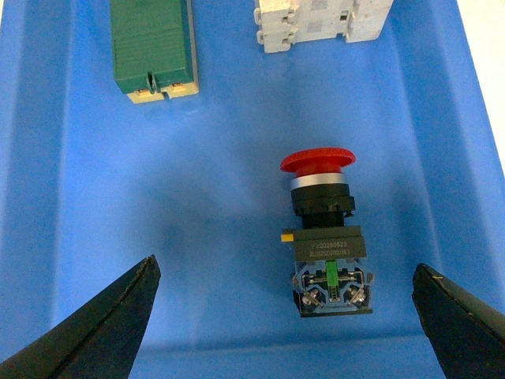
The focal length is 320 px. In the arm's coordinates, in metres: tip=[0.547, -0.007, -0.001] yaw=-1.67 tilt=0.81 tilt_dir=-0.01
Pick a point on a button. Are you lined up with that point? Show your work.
Button: pixel (327, 245)
Spot straight below the gripper: (278, 271)
Error right in the picture ≈ 0.023 m
Error up in the picture ≈ 0.010 m
Picture right, in the arm's axes = (cos(yaw), sin(yaw)) = (cos(-1.67), sin(-1.67)) = (-0.099, -0.995)
Picture up, in the arm's axes = (-sin(yaw), cos(yaw)) = (0.995, -0.099)
Move = error right * picture right + error up * picture up = 0.023 * (-0.099, -0.995) + 0.010 * (0.995, -0.099) = (0.008, -0.024) m
Goal = tip + move = (0.547, -0.007) + (0.008, -0.024) = (0.555, -0.031) m
Distance to move = sqrt(0.008^2 + (-0.024)^2) = 0.025 m
Lined up (within 0.02 m)? 0.025 >= 0.02, so no
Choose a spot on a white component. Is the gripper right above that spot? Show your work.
White component: pixel (322, 22)
Spot straight below the gripper: (278, 271)
Error right in the picture ≈ 0.027 m
Error up in the picture ≈ 0.141 m
Picture right, in the arm's axes = (cos(yaw), sin(yaw)) = (cos(-1.67), sin(-1.67)) = (-0.099, -0.995)
Picture up, in the arm's axes = (-sin(yaw), cos(yaw)) = (0.995, -0.099)
Move = error right * picture right + error up * picture up = 0.027 * (-0.099, -0.995) + 0.141 * (0.995, -0.099) = (0.138, -0.041) m
Goal = tip + move = (0.547, -0.007) + (0.138, -0.041) = (0.685, -0.048) m
Distance to move = sqrt(0.138^2 + (-0.041)^2) = 0.144 m
Lined up (within 0.02 m)? 0.144 >= 0.02, so no
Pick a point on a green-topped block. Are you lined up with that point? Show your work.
Green-topped block: pixel (152, 47)
Spot straight below the gripper: (278, 271)
Error right in the picture ≈ -0.070 m
Error up in the picture ≈ 0.121 m
Picture right, in the arm's axes = (cos(yaw), sin(yaw)) = (cos(-1.67), sin(-1.67)) = (-0.099, -0.995)
Picture up, in the arm's axes = (-sin(yaw), cos(yaw)) = (0.995, -0.099)
Move = error right * picture right + error up * picture up = -0.070 * (-0.099, -0.995) + 0.121 * (0.995, -0.099) = (0.127, 0.058) m
Goal = tip + move = (0.547, -0.007) + (0.127, 0.058) = (0.674, 0.051) m
Distance to move = sqrt(0.127^2 + 0.058^2) = 0.140 m
Lined up (within 0.02 m)? 0.140 >= 0.02, so no
